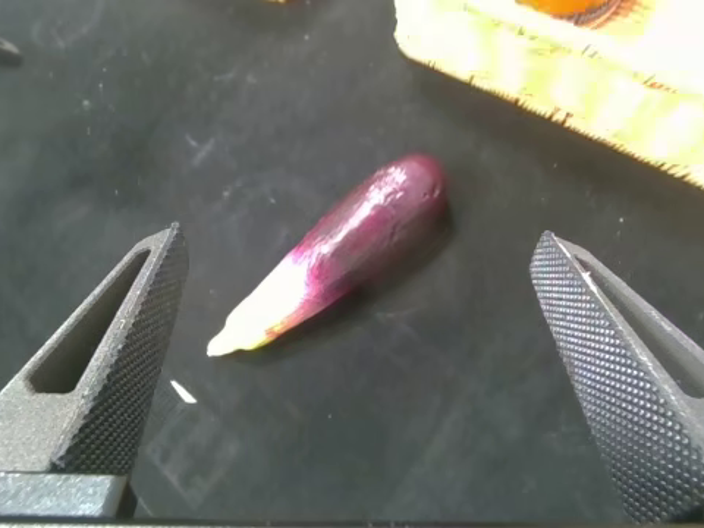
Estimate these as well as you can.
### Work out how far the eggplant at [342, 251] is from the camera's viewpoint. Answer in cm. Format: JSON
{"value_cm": 25.8}

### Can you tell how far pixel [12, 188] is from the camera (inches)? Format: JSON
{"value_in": 14.6}

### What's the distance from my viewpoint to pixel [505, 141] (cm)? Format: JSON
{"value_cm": 29.2}

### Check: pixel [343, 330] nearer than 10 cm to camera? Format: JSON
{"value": false}

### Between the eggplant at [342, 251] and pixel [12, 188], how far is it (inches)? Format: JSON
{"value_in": 11.9}

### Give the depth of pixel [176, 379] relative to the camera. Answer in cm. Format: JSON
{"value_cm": 29.1}

